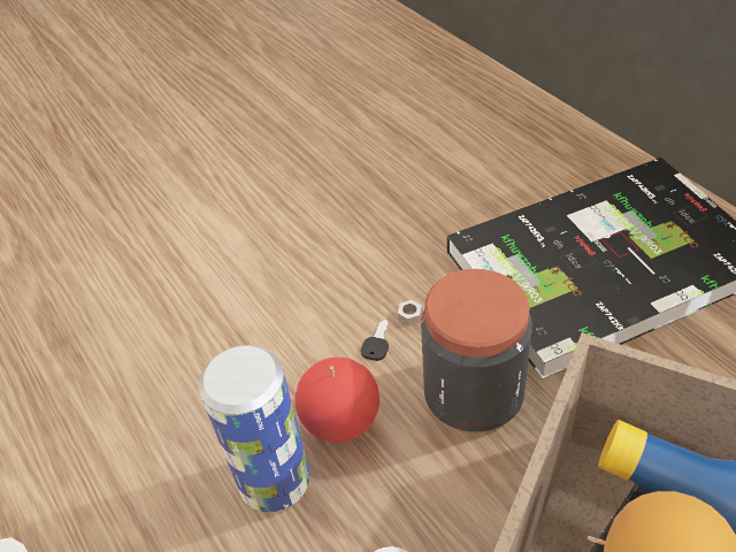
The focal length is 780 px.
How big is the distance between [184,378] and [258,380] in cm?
19.6

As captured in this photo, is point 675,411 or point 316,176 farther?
point 316,176

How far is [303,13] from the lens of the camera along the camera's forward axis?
108.7 centimetres

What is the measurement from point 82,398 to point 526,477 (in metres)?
0.391

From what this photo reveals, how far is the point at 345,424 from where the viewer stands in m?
0.568

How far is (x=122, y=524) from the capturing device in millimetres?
572

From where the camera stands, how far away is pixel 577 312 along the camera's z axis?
0.645 m

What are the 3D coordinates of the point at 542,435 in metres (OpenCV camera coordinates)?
(0.103, 0.094, 0.456)

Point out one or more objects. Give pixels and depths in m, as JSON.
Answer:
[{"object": "key", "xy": [376, 344], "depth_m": 0.664}, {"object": "jar", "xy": [475, 349], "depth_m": 0.525}, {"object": "can", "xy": [255, 426], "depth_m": 0.486}]

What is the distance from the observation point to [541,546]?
20.83 inches

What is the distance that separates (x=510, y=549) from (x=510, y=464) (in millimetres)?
170

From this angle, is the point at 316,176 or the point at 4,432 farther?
the point at 316,176

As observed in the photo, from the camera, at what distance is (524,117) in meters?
0.879

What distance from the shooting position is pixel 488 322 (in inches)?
21.05

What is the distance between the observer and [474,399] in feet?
1.844

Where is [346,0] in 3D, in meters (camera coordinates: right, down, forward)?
(-0.030, -0.390, 1.104)

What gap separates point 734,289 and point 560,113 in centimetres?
30.7
